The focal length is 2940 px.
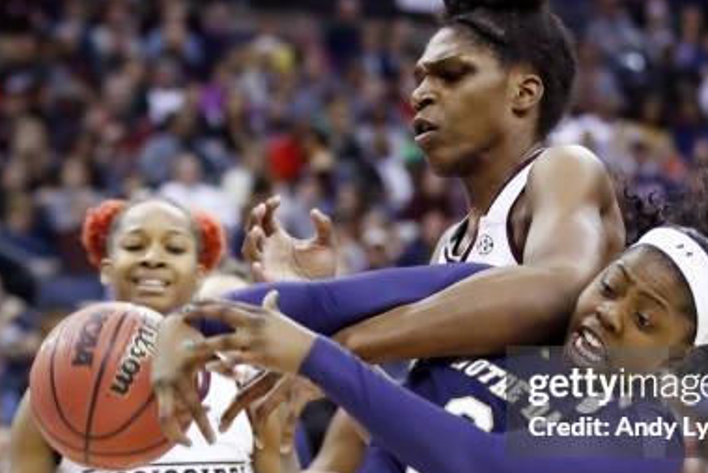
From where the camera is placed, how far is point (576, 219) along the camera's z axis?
569 cm

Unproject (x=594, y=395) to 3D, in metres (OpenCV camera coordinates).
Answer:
(0.44, 0.29, 5.33)

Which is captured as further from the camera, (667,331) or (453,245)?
(453,245)

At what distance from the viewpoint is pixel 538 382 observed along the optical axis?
538 centimetres

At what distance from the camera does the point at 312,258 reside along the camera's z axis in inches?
246

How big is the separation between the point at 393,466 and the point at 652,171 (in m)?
15.9

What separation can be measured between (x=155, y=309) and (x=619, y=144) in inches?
579

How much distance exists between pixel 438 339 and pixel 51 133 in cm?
1395

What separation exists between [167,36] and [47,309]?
5716 mm

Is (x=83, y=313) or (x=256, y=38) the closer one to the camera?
(x=83, y=313)

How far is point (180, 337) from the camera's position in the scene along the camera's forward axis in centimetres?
493

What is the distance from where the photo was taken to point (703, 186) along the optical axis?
6022mm

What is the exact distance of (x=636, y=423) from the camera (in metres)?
5.38

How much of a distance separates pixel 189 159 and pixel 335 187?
1.92 meters

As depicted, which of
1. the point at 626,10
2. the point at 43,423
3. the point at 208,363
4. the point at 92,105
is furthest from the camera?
the point at 626,10

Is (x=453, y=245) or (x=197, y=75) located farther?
(x=197, y=75)

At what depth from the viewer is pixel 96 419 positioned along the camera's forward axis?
5.65 m

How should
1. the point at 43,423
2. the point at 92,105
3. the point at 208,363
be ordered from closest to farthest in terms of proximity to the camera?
the point at 208,363
the point at 43,423
the point at 92,105

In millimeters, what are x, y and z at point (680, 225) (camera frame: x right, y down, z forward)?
(649, -22, 5821)

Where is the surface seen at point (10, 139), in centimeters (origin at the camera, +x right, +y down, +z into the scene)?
(-218, -62, 1869)

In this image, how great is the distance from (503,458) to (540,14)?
1558 millimetres

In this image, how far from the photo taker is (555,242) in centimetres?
559

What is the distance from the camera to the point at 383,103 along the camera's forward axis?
22.1 m
